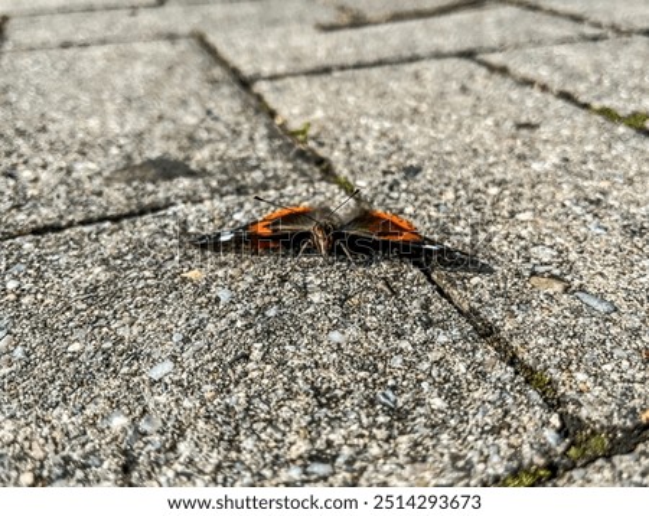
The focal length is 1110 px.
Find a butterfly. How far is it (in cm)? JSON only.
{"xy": [341, 238], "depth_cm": 21.5}
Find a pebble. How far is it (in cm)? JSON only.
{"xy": [596, 303], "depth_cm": 20.0}
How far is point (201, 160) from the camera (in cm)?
26.1
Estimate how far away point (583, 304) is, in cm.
20.0
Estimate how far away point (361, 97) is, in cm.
29.9
